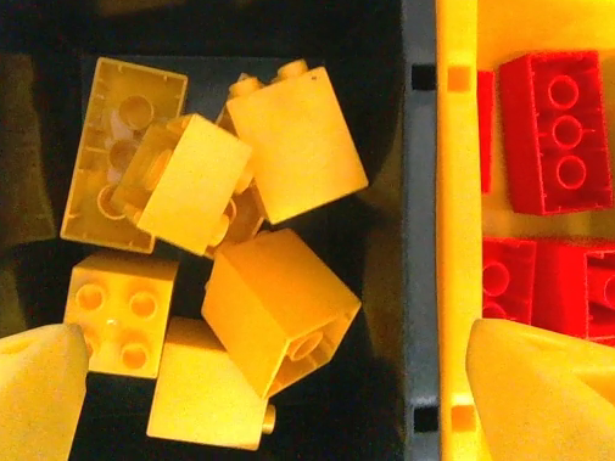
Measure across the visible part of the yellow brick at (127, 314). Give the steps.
Actual span ~ 3.1 cm
Edge pixels: (67, 303), (165, 322)
Span in the image = sqrt((165 - 67)**2 + (322 - 303)**2) = 100 px
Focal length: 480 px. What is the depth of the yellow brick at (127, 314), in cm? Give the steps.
Depth = focal length * actual span / span in the image = 480 * 3.1 / 100 = 14.9 cm
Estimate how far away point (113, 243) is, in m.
0.16
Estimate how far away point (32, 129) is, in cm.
13.7
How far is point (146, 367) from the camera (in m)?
0.15
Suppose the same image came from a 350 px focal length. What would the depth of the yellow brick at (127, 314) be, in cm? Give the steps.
Depth = focal length * actual span / span in the image = 350 * 3.1 / 100 = 10.8 cm
